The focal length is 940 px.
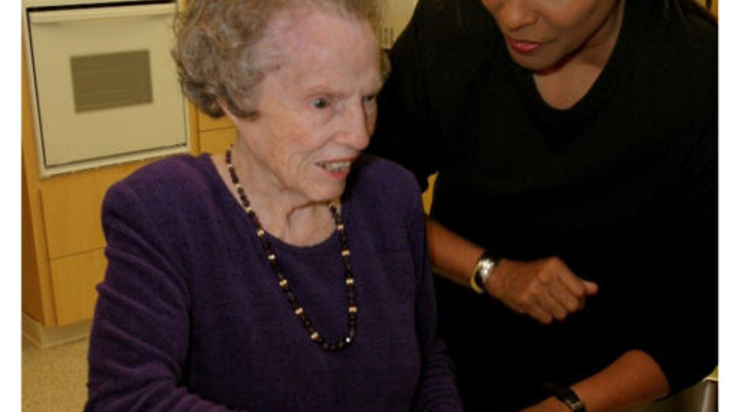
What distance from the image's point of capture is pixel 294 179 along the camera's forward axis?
112cm

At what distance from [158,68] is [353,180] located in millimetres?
2670

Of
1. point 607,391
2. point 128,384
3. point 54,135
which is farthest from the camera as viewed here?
point 54,135

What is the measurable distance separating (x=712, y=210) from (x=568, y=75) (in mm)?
281

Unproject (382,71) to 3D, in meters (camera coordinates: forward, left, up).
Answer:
(1.14, -0.02, 0.16)

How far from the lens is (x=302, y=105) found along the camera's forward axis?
3.56ft

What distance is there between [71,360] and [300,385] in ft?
9.13

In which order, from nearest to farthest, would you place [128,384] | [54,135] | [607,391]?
[128,384] < [607,391] < [54,135]

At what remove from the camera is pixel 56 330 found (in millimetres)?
3797

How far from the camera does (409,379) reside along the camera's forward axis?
1224mm

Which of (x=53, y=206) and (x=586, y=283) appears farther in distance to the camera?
(x=53, y=206)

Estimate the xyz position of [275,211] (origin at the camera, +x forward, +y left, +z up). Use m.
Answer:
(1.17, 0.11, -0.01)

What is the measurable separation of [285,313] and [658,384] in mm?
544

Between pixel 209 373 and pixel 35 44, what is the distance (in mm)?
2561

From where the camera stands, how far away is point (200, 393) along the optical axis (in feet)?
3.67

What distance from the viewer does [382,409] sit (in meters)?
1.20

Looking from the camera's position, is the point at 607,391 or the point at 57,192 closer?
the point at 607,391

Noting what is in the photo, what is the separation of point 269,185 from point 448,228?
0.45 meters

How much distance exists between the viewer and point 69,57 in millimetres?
3465

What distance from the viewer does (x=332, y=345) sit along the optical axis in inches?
45.3

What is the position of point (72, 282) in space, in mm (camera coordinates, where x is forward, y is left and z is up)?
(3731, 1172, -305)

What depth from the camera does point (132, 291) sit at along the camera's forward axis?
104 cm
